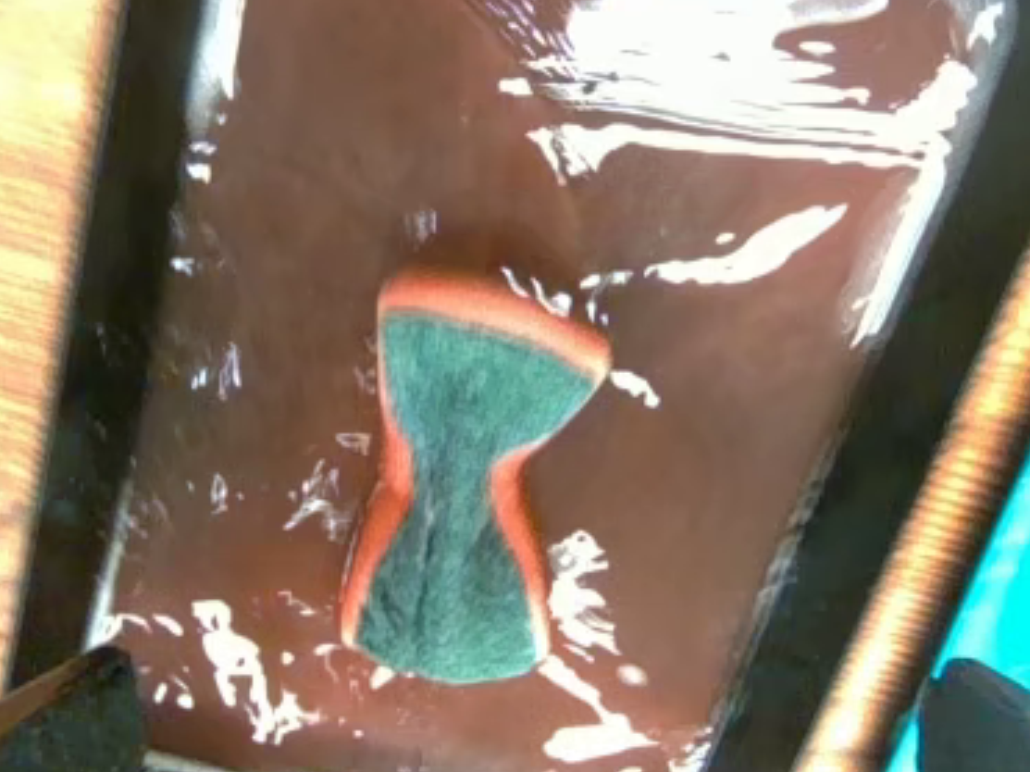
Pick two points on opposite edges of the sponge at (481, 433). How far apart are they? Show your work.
Real size: about 9.5 cm
Endpoints: (450, 683), (500, 286)
Size in the image = sqrt((500 - 450)^2 + (683 - 286)^2) = 400 px
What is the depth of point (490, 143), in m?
0.207
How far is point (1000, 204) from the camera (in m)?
0.209
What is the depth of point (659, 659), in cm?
24.6
